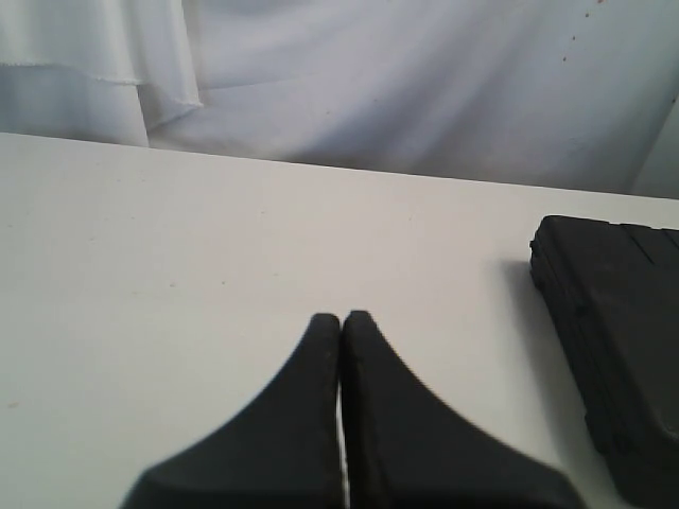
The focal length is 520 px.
More than 40 centimetres between the camera and the surface at (x=597, y=69)? yes
am i right that the surface at (x=75, y=225) is further from camera than the surface at (x=454, y=442) yes
Next, the distance between the surface at (x=454, y=442) and the surface at (x=75, y=225). (in centimeters) 53.6
Estimate the distance from the camera to the surface at (x=505, y=152). (in centimeters) 85.7
What distance is the surface at (x=218, y=175) from the camera at in centimeters? 65.0
Could you tell me how far apart the surface at (x=80, y=379) and the surface at (x=597, y=69) really are in centimeters? 79.4
Let me know the depth of the surface at (x=312, y=152). (in centimeters) 85.0
Depth estimate for the surface at (x=80, y=379), please. (in centimeters) 35.7
